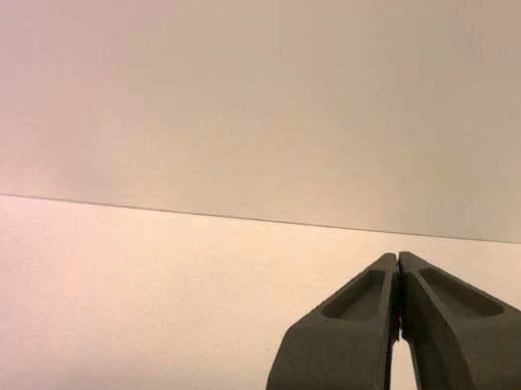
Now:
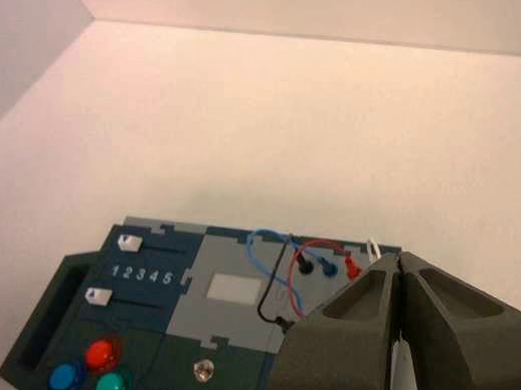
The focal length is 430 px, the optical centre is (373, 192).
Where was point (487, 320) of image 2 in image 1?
on the gripper
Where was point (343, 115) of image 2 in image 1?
[241, 289]
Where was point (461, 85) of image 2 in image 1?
[352, 260]
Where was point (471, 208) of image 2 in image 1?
hidden
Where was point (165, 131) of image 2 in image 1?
[47, 308]
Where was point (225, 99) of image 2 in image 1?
[122, 274]
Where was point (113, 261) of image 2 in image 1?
out of view
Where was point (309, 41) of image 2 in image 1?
[214, 220]
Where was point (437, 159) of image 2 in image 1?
hidden
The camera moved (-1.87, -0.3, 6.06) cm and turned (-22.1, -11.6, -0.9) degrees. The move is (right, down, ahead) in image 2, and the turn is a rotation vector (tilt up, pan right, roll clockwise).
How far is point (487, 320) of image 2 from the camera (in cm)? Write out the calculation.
In image 1: it moves with the camera, so can't triangulate
Depth ≈ 8.7 cm
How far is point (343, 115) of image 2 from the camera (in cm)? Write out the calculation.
In image 1: (241, 289)
Lens distortion: small
Corrected for the turn = (241, 289) rotated by (22.1, 11.6, 0.9) degrees = (334, 119)
Disparity in x = 334 - 343 = -9 px, too small to triangulate
Depth ≈ 61.3 cm
